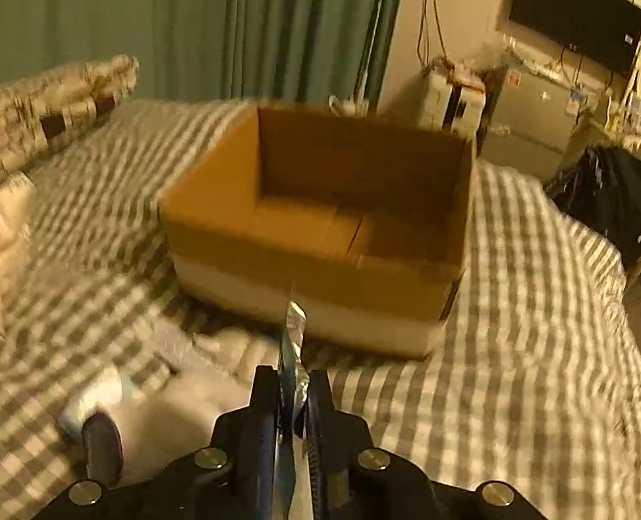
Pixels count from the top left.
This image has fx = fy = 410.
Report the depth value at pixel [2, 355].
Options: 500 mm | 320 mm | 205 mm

205 mm

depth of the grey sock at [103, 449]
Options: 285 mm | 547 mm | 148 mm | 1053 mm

148 mm

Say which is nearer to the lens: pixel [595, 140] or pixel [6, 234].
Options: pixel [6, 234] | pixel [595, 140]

pixel [6, 234]

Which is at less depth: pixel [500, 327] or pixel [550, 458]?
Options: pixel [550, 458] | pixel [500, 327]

pixel [550, 458]

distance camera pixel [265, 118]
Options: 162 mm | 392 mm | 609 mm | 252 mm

392 mm

